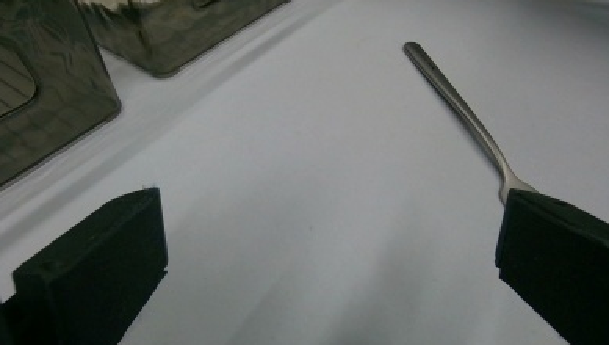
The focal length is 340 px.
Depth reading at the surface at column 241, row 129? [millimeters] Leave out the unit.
193
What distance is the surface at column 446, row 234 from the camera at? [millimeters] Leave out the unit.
159
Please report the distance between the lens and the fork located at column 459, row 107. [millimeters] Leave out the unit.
212
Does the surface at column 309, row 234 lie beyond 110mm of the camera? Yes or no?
yes
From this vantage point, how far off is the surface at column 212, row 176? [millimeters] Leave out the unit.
171
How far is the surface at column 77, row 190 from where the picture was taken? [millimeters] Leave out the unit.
160
